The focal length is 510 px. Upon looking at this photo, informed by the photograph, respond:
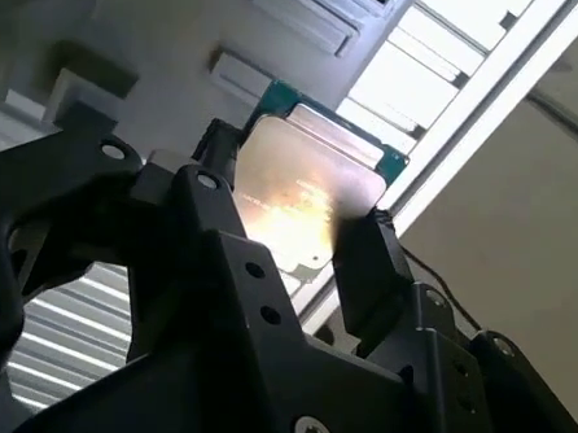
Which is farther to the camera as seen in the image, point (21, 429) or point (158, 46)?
point (158, 46)

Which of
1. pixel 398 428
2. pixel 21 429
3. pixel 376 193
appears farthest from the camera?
pixel 376 193

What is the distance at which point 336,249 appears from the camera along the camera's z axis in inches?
5.81

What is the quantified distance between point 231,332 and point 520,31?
284 millimetres

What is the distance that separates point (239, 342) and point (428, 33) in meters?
0.263

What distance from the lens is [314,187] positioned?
0.139 metres

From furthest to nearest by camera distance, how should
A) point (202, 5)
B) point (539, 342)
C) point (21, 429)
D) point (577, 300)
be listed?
point (539, 342), point (577, 300), point (202, 5), point (21, 429)

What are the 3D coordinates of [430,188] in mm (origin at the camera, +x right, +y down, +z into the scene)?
(94, -19, 342)

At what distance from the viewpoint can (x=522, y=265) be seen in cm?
139.1

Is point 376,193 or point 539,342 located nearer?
point 376,193

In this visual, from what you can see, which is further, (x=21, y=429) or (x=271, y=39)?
(x=271, y=39)

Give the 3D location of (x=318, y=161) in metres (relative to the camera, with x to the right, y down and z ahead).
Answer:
(0.008, -0.014, 0.134)

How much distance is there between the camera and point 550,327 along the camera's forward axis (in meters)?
1.512

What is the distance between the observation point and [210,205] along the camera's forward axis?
10.0cm

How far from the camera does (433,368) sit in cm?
8.9

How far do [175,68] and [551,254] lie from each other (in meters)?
1.334

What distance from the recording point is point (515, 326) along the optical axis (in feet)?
4.966

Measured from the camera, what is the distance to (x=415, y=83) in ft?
0.998

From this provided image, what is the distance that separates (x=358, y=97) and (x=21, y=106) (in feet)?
0.667

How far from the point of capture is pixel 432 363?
90 millimetres

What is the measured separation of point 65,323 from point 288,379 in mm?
382

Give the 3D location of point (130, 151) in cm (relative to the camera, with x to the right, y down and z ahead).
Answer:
(-3.4, -1.4, 11.0)

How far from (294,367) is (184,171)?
0.054 metres
